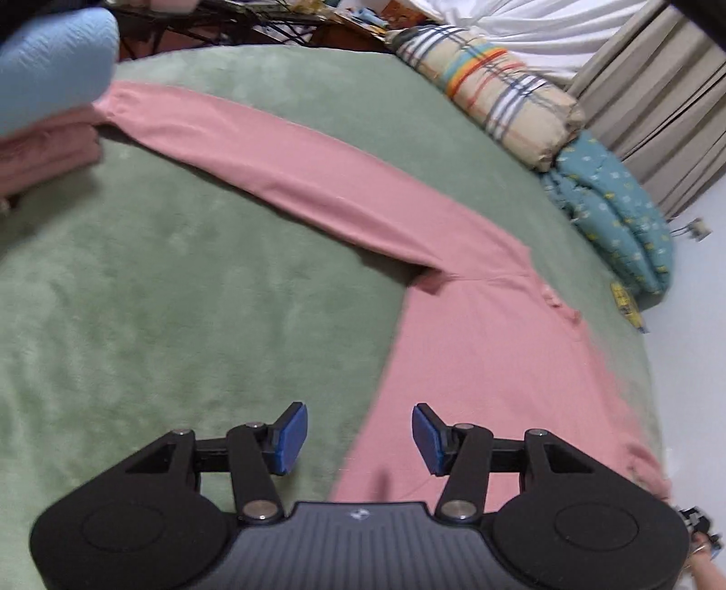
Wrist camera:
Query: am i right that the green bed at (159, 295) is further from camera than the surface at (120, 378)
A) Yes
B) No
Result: A
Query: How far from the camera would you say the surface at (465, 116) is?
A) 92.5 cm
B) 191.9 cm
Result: A
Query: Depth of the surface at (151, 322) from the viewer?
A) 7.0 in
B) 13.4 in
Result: A
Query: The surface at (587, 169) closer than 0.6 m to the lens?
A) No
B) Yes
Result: A
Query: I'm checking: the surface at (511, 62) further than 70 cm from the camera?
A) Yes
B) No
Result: A
